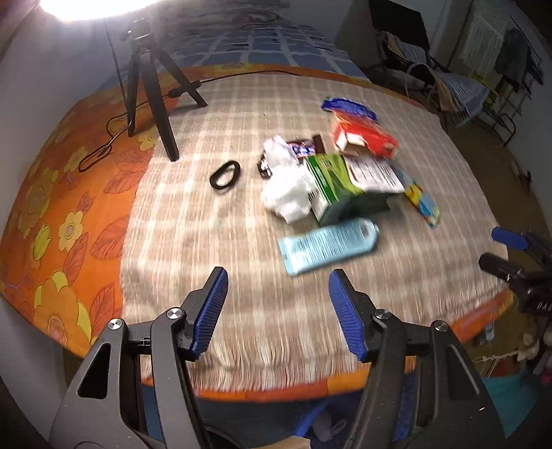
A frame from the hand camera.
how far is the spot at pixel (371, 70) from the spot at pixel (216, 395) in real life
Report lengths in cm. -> Around 164.0cm, point to point.
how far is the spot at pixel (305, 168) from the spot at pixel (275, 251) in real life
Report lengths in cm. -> Around 9.1cm, point to point.
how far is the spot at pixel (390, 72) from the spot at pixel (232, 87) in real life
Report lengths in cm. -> Around 196.3cm, point to point.
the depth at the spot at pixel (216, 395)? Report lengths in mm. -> About 139mm from the camera.
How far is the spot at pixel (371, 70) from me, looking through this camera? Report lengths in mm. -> Approximately 1073mm.
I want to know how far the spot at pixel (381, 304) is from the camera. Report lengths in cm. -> 19.1cm from the camera.
